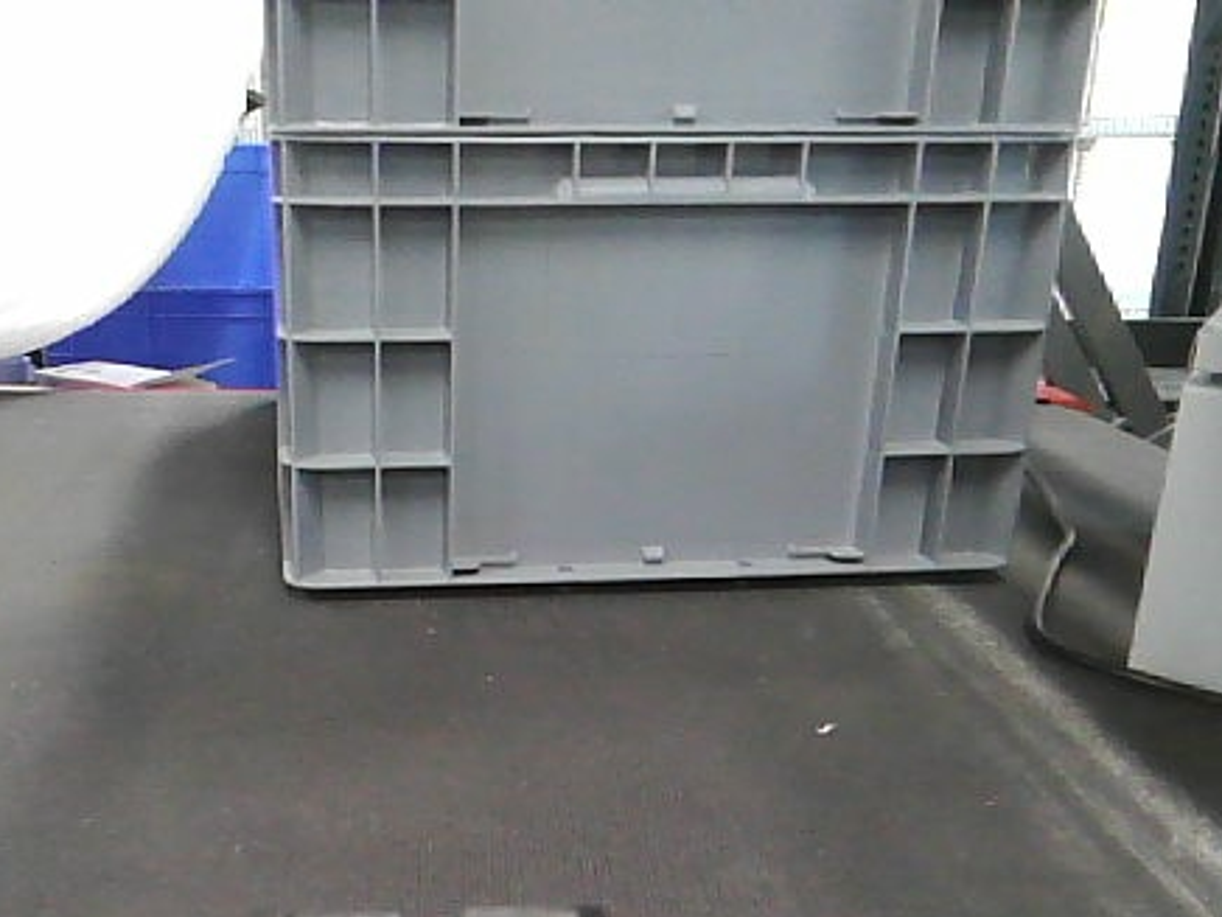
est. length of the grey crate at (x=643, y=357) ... 15.4 inches
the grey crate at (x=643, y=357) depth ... 28.6 inches
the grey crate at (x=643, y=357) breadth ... 8.9 inches
